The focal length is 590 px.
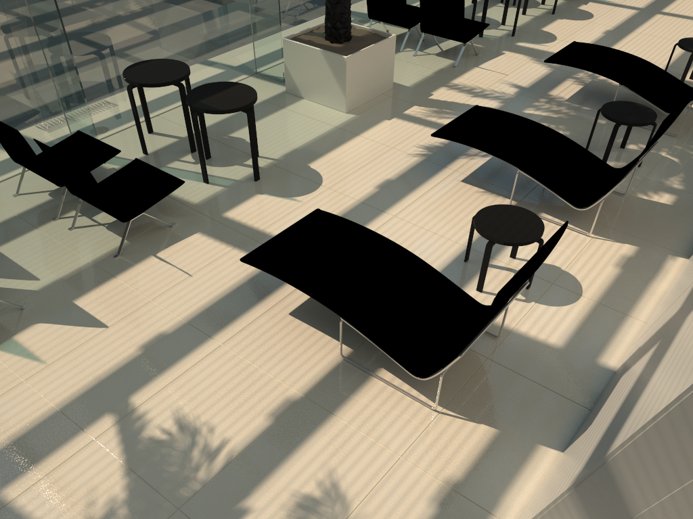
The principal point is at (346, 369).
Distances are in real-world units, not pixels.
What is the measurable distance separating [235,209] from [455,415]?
3.13 meters

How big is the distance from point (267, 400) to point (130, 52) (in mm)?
4797

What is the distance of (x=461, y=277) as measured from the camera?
505 centimetres

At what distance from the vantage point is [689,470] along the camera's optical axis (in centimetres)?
229

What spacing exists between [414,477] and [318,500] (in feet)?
2.02

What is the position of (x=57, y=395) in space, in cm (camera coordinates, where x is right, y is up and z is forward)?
(-200, -18, 409)

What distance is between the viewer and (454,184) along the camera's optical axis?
6.10 m

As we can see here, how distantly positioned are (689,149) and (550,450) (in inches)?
193

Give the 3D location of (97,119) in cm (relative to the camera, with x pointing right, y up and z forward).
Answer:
(-276, 278, 656)

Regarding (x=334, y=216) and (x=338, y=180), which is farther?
(x=338, y=180)

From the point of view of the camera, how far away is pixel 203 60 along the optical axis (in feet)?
23.9

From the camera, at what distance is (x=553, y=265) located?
5.17 m

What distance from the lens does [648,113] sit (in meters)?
6.13

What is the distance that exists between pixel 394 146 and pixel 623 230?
8.65ft

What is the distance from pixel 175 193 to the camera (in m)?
5.93

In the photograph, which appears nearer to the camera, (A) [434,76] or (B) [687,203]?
(B) [687,203]

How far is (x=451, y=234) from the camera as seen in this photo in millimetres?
5489

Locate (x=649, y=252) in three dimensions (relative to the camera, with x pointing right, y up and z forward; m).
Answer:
(2.73, 1.06, 5.33)

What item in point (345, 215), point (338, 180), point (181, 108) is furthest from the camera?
point (181, 108)

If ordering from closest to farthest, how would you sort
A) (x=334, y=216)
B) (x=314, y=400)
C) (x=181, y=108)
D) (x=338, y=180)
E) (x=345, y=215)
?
(x=314, y=400) → (x=334, y=216) → (x=345, y=215) → (x=338, y=180) → (x=181, y=108)

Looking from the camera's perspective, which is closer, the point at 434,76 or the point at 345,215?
the point at 345,215

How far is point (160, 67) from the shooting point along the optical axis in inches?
243

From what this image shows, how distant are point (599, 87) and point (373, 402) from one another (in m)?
6.37
